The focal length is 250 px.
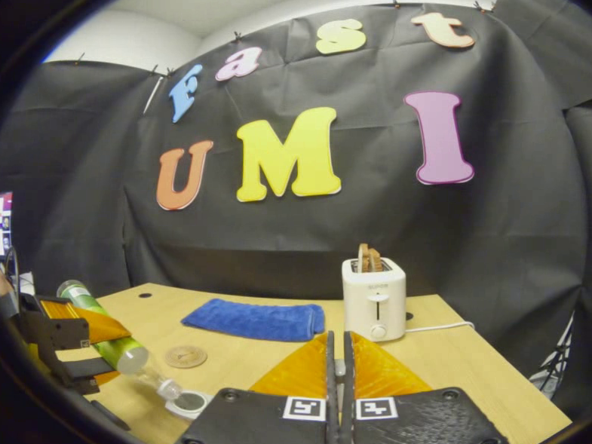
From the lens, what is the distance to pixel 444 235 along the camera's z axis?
0.54 metres

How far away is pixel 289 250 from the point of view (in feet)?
2.30

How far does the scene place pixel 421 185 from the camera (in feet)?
1.80

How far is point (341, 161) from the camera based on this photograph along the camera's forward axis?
65.1 centimetres

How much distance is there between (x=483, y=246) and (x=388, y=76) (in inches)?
25.26

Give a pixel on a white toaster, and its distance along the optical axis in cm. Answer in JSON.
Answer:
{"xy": [373, 299], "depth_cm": 39.0}

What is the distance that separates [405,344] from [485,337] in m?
0.34

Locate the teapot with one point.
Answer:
(188, 403)

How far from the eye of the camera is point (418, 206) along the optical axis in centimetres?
56.0

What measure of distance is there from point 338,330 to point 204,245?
556 mm

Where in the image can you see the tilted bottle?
[118, 348]

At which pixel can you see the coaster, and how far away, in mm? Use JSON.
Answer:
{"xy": [185, 356], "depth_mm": 379}

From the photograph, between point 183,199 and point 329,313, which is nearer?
point 329,313

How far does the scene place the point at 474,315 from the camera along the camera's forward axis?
19.11 inches

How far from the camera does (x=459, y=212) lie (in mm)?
509

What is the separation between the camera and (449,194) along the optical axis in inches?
20.27

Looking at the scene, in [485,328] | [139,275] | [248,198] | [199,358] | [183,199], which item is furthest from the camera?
[139,275]

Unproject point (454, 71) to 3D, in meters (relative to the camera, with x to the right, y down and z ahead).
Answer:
(0.444, -0.532, 0.477)

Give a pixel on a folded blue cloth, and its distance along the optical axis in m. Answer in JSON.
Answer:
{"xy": [256, 320], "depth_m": 0.546}

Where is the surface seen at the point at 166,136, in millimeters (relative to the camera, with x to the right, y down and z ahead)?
(-641, -451, 977)

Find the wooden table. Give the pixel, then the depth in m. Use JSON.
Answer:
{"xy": [461, 371], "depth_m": 0.240}

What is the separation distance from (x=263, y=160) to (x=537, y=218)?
82.5 centimetres

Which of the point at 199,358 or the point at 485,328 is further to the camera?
the point at 485,328
